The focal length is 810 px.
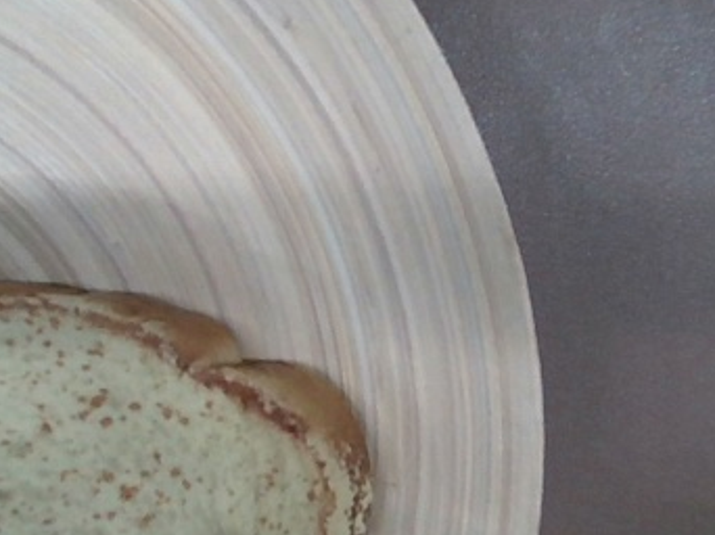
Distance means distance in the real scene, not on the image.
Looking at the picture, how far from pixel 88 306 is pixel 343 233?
4.9cm

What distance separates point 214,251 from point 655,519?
0.12 m

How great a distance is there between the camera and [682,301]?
0.616 ft

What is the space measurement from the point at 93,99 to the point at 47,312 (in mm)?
42

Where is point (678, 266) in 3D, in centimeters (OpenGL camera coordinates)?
(7.3, 0.0, -18.7)

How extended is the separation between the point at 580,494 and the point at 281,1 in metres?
0.13

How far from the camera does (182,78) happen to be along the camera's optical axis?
150 millimetres

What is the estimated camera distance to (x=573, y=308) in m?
0.19

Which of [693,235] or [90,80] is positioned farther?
[693,235]

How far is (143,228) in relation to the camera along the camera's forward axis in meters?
0.16

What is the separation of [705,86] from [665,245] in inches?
1.41

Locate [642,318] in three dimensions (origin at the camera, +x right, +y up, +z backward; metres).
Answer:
(0.066, -0.012, -0.188)

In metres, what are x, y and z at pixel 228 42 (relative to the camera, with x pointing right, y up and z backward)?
(-0.023, 0.040, -0.146)

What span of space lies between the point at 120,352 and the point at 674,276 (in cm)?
12.3

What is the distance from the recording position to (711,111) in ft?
0.60

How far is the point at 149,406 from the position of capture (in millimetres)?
145

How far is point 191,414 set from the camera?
0.14m

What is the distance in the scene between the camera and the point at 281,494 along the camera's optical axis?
142 mm

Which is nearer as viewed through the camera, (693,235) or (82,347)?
(82,347)

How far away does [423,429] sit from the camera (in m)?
0.15

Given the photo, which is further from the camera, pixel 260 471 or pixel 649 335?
pixel 649 335
